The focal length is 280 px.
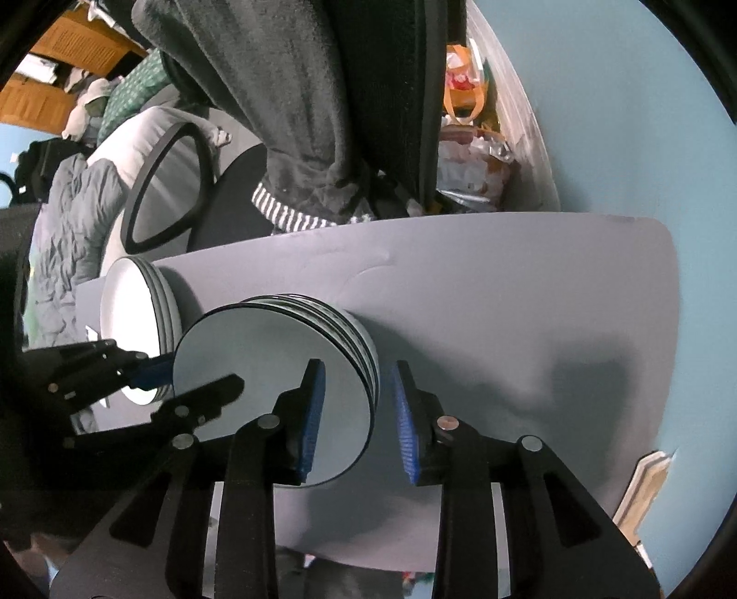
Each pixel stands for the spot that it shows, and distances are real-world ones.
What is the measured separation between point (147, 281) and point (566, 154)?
57.7 cm

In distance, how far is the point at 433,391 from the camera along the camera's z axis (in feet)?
0.657

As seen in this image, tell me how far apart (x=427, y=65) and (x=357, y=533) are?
38.5cm

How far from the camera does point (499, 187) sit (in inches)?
22.07

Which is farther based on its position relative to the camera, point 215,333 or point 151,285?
point 151,285

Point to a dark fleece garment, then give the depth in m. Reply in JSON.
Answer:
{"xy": [286, 102], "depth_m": 0.257}

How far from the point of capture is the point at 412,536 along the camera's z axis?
0.207 m

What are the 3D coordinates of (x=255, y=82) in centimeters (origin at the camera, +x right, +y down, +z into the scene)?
(-11.3, -24.1, 23.9)

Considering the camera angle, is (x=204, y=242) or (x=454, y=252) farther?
(x=204, y=242)

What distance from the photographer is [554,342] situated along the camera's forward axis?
0.174 m

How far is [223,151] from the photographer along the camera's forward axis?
1015 millimetres

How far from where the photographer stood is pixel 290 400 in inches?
3.67

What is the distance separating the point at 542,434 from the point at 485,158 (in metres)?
0.581

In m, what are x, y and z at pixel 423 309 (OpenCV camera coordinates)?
(0.047, 0.009, 0.201)

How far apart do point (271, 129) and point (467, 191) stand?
439 mm

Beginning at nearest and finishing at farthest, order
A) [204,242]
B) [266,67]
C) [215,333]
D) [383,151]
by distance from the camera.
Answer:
[215,333]
[266,67]
[383,151]
[204,242]

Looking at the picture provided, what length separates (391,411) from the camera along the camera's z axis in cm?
20.9

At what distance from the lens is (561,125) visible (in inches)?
11.82

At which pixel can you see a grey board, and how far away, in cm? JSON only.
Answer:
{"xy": [507, 300], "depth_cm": 18.4}

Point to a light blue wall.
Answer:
[622,138]
